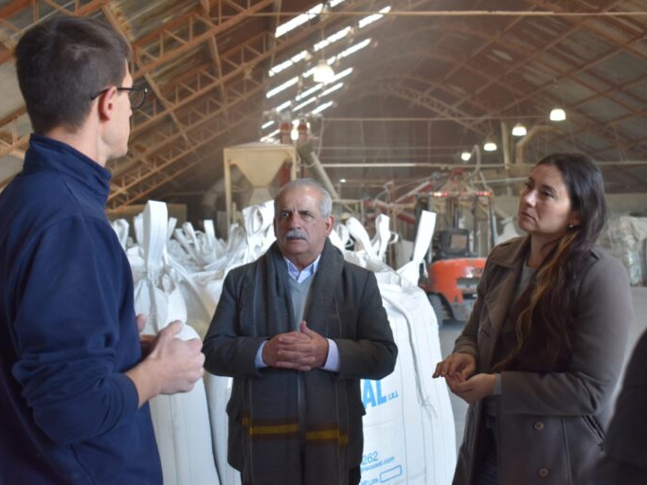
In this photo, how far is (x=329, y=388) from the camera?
192cm

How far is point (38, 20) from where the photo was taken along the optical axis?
7.22m

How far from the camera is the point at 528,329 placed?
1.64m

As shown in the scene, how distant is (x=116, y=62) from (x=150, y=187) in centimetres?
1835

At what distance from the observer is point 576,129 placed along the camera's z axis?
750 inches

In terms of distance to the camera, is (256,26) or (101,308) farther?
(256,26)

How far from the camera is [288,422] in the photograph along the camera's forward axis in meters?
1.88

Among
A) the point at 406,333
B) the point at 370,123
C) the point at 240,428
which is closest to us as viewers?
the point at 240,428

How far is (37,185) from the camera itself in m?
1.08

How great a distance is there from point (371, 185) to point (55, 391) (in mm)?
19726

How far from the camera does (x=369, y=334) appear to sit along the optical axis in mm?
2027

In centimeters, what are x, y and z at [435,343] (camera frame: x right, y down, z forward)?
(53, 48, 320)

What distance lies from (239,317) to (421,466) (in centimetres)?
121

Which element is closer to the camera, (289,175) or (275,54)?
(289,175)

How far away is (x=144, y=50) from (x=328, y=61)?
632cm

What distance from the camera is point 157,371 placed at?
3.81 feet

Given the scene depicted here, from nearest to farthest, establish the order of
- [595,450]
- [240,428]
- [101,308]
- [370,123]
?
[101,308]
[595,450]
[240,428]
[370,123]

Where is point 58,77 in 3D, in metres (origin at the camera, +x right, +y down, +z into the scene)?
(-0.43, -0.27, 1.09)

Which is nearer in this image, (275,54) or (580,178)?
(580,178)

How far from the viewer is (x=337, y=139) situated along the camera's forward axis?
23.3 m

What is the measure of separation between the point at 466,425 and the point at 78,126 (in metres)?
1.28

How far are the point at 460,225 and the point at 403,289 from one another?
861 cm

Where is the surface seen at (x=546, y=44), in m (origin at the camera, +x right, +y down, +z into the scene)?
(5.17, -4.59, 15.73)
